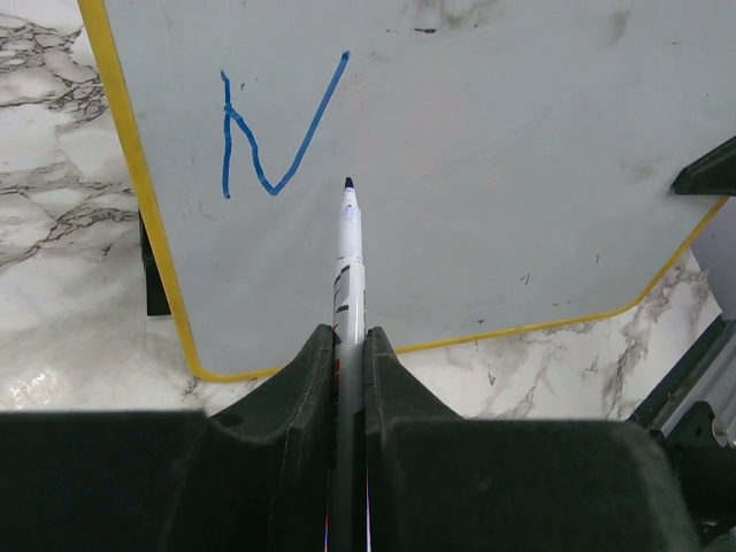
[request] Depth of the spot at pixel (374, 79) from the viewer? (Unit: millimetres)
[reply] 144
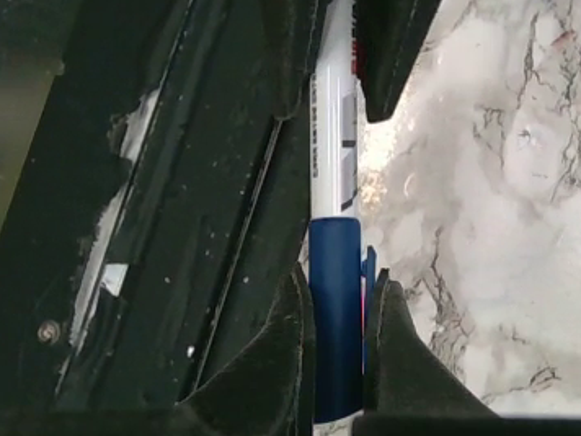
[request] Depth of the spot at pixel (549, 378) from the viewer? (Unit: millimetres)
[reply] 267
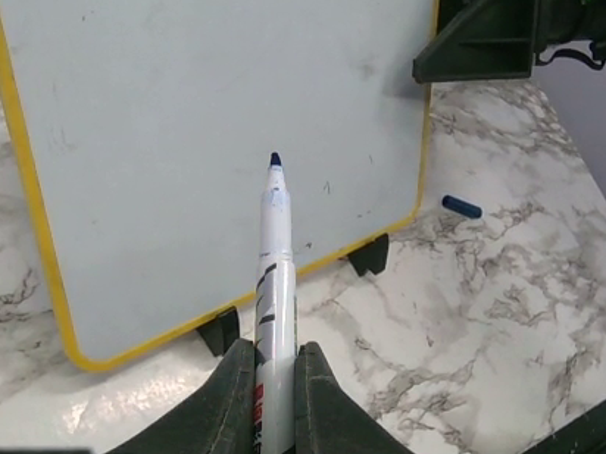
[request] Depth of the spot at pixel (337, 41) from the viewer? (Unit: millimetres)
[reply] 351
